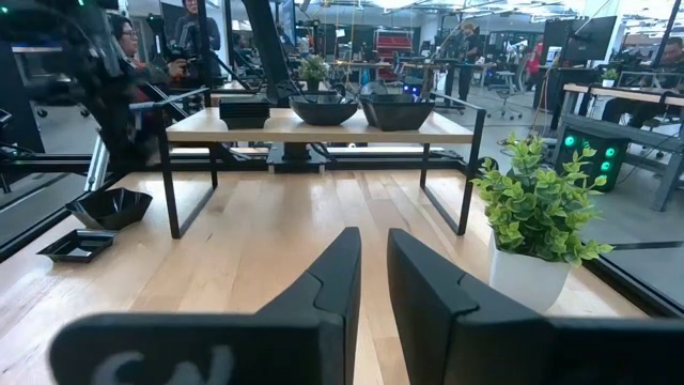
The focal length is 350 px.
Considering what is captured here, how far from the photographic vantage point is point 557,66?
2.896m

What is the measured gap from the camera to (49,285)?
373mm

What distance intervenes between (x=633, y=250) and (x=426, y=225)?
6.654 feet

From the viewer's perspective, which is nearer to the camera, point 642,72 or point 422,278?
point 422,278

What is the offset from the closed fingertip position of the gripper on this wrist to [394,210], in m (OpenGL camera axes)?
(0.080, -0.009, -0.468)

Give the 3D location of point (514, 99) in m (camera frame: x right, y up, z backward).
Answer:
(1.758, 0.941, -3.494)

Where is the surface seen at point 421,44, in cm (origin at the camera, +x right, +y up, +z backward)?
(77.4, 141.6, -330.0)

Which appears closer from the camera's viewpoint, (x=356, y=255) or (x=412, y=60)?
(x=356, y=255)

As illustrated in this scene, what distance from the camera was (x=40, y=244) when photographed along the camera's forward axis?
450 millimetres

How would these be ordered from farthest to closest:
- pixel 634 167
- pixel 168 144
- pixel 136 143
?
pixel 634 167
pixel 136 143
pixel 168 144

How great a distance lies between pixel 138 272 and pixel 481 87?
3.691m

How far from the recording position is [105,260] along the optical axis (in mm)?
419

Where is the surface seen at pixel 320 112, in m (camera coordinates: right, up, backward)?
(-0.027, 0.108, -0.467)

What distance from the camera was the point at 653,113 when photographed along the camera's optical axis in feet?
7.599

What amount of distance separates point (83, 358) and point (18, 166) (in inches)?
35.27

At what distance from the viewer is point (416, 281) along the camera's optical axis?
77mm

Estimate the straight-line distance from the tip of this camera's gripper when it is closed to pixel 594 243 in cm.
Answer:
28.8

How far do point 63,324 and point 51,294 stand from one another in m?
0.059

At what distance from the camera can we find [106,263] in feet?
1.350

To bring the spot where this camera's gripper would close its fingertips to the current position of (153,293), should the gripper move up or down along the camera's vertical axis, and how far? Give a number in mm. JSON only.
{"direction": "down", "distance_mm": 87}

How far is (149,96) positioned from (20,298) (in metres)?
0.415

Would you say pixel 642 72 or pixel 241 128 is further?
pixel 642 72

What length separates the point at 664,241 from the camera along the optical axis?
1976mm

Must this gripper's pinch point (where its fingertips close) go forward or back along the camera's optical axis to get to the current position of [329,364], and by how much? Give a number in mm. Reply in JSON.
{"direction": "back", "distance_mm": 69}

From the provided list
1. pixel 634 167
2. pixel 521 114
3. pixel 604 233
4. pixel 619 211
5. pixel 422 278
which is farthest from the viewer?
pixel 521 114

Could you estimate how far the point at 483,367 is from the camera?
0.163ft

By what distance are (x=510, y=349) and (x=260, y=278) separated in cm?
37.8
